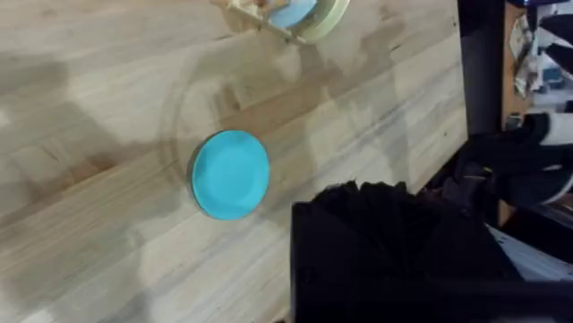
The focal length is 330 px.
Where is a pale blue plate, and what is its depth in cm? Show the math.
Position in the image: (229, 176)
Endpoints: (230, 130), (230, 219)
Size in pixels = 219 − 130 = 89 px
True size ≈ 11.3 cm
Depth = focal length × true size / size in pixels = 330 × 11.3 / 89 = 41.9 cm
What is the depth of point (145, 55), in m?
0.342
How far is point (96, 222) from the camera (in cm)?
32.4
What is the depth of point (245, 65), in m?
0.427
